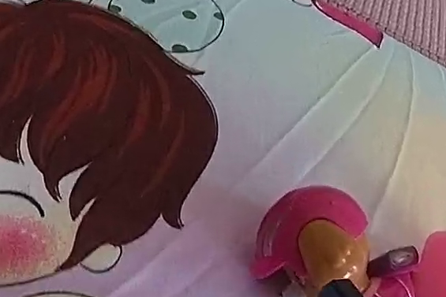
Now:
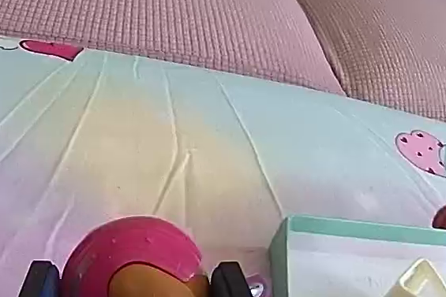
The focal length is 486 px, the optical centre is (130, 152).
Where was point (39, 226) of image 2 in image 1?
hidden
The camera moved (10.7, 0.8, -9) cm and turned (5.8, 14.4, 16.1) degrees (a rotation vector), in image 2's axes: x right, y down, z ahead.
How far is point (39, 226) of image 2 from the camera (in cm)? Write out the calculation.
Same point in image 1: hidden, so can't triangulate
Estimated depth ≈ 26.6 cm
